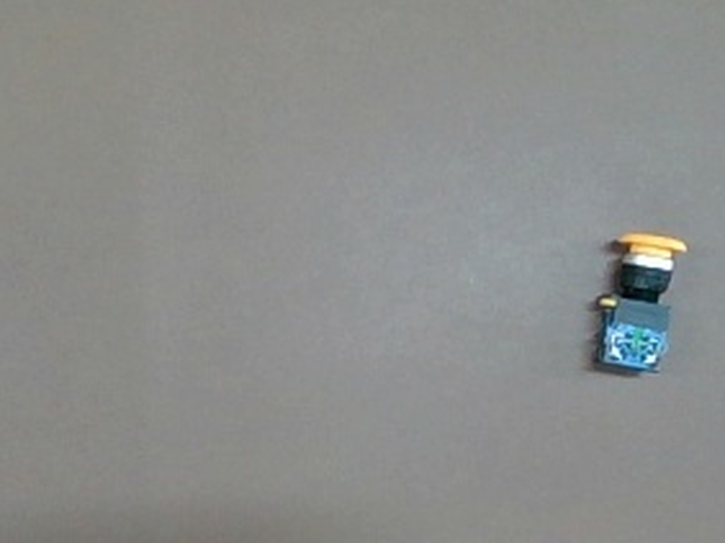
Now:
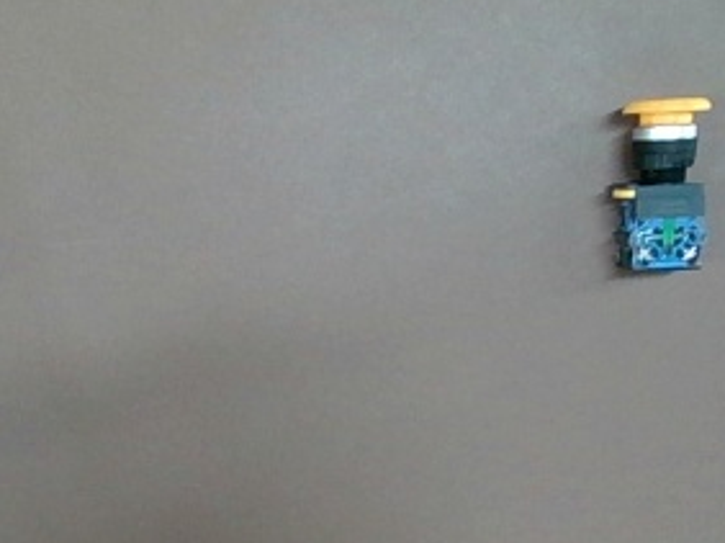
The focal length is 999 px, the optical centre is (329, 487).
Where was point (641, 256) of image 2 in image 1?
[612, 353]
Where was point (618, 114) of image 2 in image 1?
[615, 243]
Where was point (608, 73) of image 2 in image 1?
[614, 209]
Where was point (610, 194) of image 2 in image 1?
[598, 302]
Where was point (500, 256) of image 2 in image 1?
[502, 331]
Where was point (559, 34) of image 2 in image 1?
[580, 173]
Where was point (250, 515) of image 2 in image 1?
[255, 497]
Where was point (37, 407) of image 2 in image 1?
[106, 368]
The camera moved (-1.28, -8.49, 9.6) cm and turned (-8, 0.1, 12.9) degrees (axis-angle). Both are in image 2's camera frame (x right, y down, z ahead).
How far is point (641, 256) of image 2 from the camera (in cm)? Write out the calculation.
In image 1: (612, 353)
Lens distortion: small
With the camera's turn undone = (612, 353) rotated by (8, -0.1, -12.9) degrees = (565, 146)
Shift in y = 146 − 256 = -110 px
Pixels from centre = 146 − 487 = -341 px
Depth = (focal length × move down − pixels from centre × move ahead) / shift = (999 × (-8.49) − (-341) × 9.6) / (-110) = (-8481.51 − (-3273.6)) / (-110) = -5207.91 / (-110) = 47.3 cm
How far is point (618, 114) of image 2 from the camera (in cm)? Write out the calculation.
In image 1: (615, 243)
Lens distortion: small
With the camera's turn undone = (615, 243) rotated by (8, -0.1, -12.9) degrees = (547, 28)
Shift in y = 28 − 114 = -86 px
Pixels from centre = 28 − 487 = -459 px
Depth = (focal length × move down − pixels from centre × move ahead) / shift = (999 × (-8.49) − (-459) × 9.6) / (-86) = (-8481.51 − (-4406.4)) / (-86) = -4075.11 / (-86) = 47.4 cm
